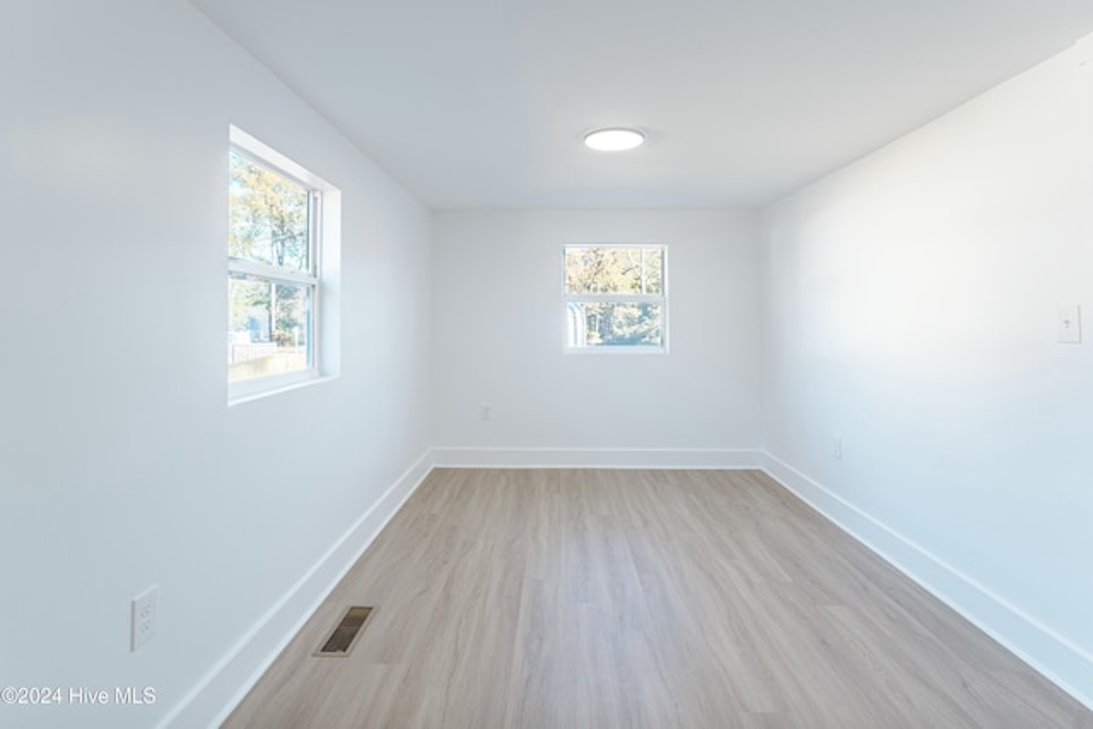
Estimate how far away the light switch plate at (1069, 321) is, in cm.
184.3
